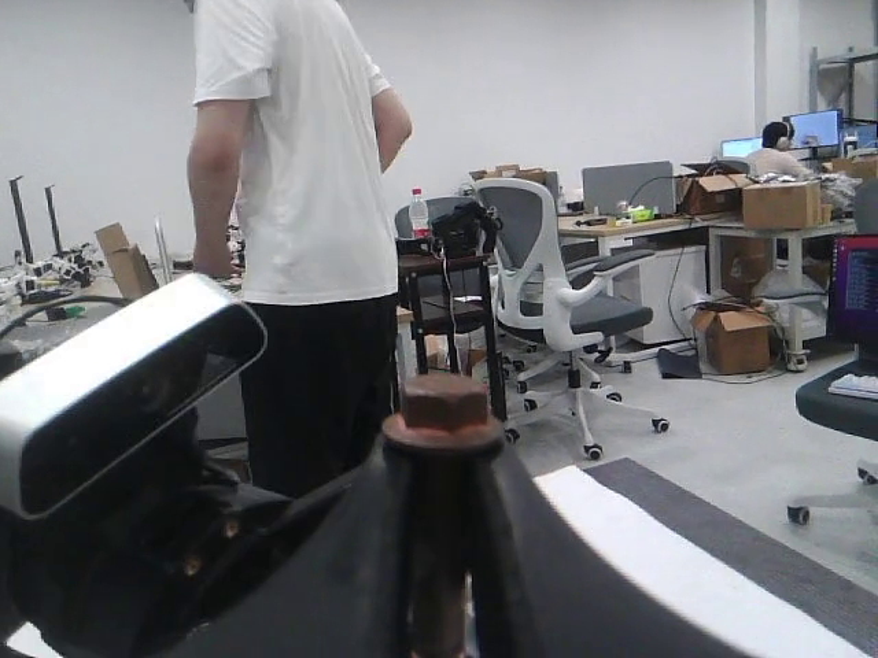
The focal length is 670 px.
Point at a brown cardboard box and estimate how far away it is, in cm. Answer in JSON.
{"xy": [135, 280], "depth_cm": 206.6}
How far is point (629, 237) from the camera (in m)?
3.728
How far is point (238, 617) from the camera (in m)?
0.066
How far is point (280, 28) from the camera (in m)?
1.238
